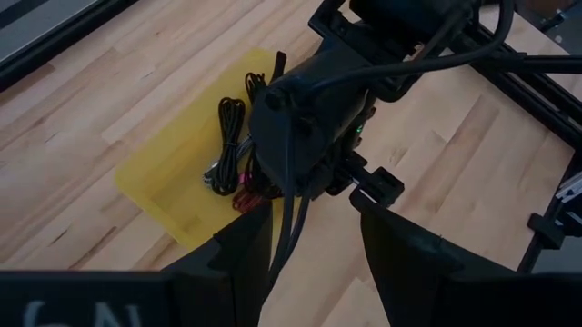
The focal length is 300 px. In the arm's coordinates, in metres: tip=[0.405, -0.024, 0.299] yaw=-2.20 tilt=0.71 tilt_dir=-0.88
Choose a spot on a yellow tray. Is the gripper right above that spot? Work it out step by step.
Yellow tray: pixel (158, 176)
Spot straight below the gripper: (253, 254)
Offset right in the picture ≈ -0.133 m
Offset up in the picture ≈ 0.100 m
Picture right, in the arm's axes = (cos(yaw), sin(yaw)) = (cos(-2.20), sin(-2.20)) = (-0.589, -0.808)
Picture up, in the arm's axes = (-sin(yaw), cos(yaw)) = (0.808, -0.589)
Move = offset right · picture right + offset up · picture up = -0.133 · (-0.589, -0.808) + 0.100 · (0.808, -0.589) = (0.159, 0.049) m
Target = tip + move = (0.405, -0.024) + (0.159, 0.049) = (0.564, 0.025) m
Distance to move = √(0.159² + 0.049²) = 0.166 m
Lined up (within 0.02 m)? 0.166 ≥ 0.02, so no
